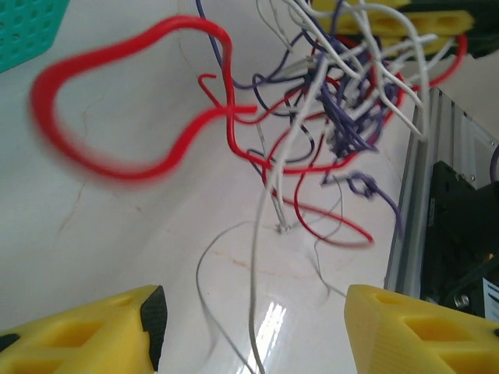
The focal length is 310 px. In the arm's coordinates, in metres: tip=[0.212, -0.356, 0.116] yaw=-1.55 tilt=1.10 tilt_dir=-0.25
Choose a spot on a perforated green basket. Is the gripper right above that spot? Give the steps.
Perforated green basket: at (30, 22)
Where the gripper would land: (174, 339)
Gap right in the picture ≈ -0.113 m
Gap up in the picture ≈ 0.148 m
Picture right, in the arm's axes = (cos(yaw), sin(yaw)) = (cos(-1.55), sin(-1.55)) = (0.021, -1.000)
Picture up, in the arm's axes = (-sin(yaw), cos(yaw)) = (1.000, 0.021)
Move = gap right * picture right + gap up * picture up = -0.113 * (0.021, -1.000) + 0.148 * (1.000, 0.021) = (0.146, 0.116) m
Target = tip + move = (0.212, -0.356) + (0.146, 0.116) = (0.358, -0.240) m
Length of the move = sqrt(0.146^2 + 0.116^2) = 0.186 m
Lined up (within 0.02 m)? 0.186 >= 0.02, so no
